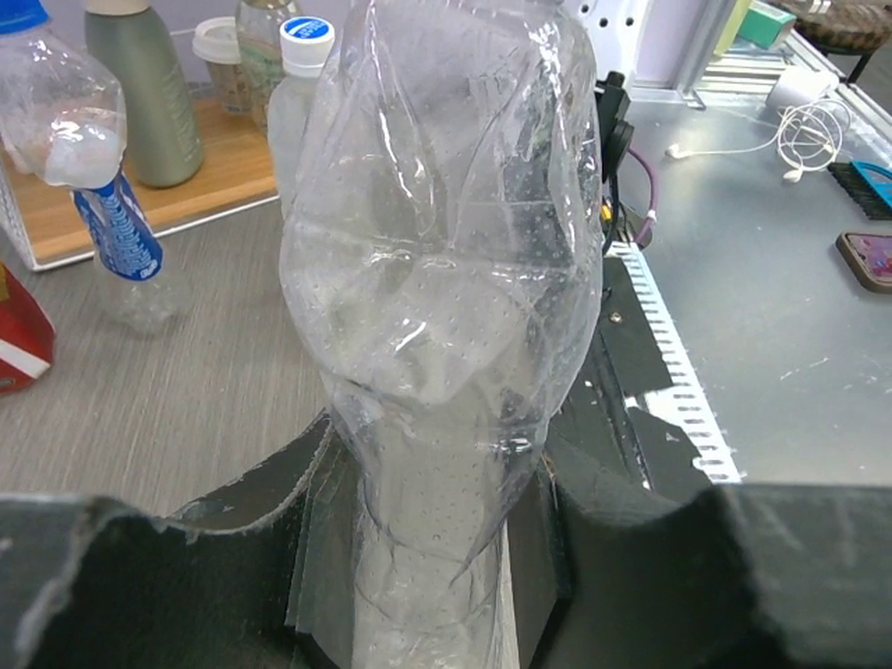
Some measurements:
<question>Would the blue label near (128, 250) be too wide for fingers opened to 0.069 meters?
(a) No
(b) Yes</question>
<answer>a</answer>
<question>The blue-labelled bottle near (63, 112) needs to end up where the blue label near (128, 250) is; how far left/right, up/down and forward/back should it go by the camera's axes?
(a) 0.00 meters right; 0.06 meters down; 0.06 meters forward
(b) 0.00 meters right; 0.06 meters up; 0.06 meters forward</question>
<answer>a</answer>
